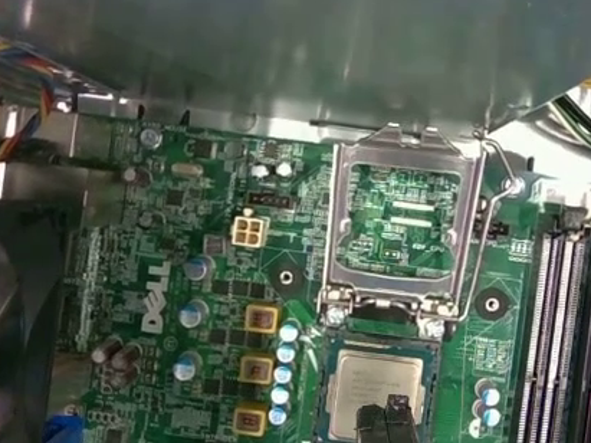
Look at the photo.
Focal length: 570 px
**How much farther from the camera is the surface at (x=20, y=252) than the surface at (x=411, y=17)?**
The camera's distance to the surface at (x=20, y=252) is greater than its distance to the surface at (x=411, y=17) by 65 mm.

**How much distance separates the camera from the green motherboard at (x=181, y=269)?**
The estimated depth of the green motherboard at (x=181, y=269) from the camera is 212 mm.

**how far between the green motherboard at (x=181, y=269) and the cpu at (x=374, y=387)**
distance from the green motherboard at (x=181, y=269) to the cpu at (x=374, y=387) is roughly 81 mm

